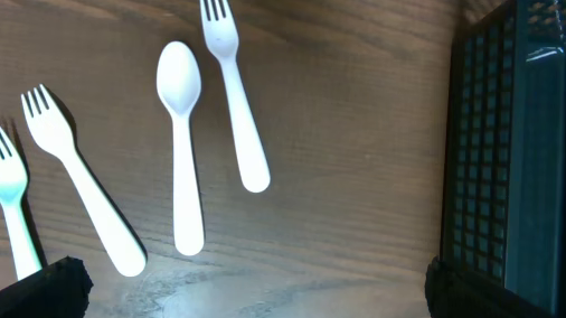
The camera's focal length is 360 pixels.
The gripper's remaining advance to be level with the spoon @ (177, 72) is 20.1 cm.
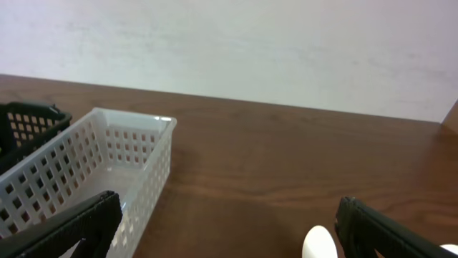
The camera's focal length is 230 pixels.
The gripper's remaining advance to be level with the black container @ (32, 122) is 22.0 cm.
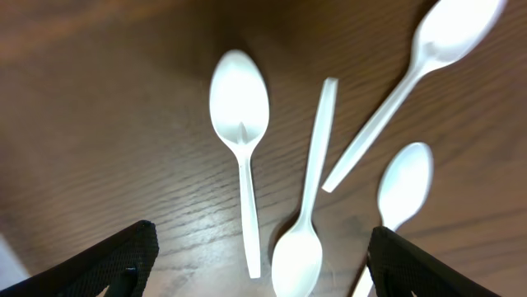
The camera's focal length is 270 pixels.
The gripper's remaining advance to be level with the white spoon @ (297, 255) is 7.6 cm.
